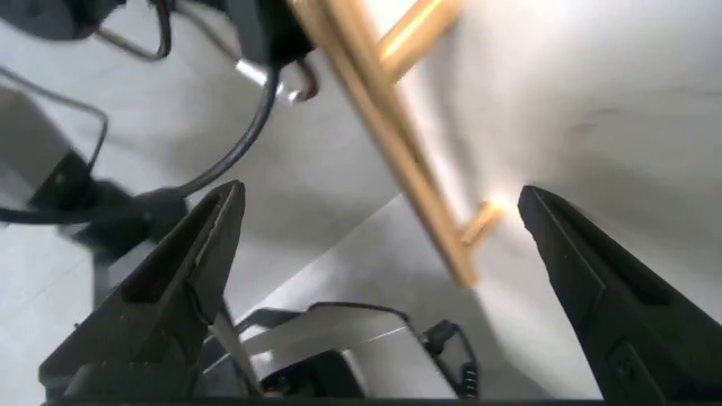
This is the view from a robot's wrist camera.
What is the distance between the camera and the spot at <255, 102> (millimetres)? 617 mm.
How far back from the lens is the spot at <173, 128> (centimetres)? 58.4 cm.
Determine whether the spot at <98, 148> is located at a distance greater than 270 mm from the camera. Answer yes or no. Yes.
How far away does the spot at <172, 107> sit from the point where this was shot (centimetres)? 56.4 cm.
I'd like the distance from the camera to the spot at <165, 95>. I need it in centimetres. 55.1 cm.
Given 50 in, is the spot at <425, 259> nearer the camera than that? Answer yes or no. Yes.
